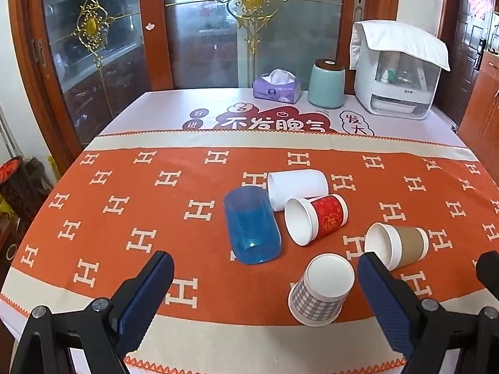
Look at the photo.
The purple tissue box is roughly six inches across.
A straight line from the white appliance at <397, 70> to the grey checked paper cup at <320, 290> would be twenty-seven inches long.
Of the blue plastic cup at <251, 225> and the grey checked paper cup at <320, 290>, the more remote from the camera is the blue plastic cup.
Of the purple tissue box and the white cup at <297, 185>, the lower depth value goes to the white cup.
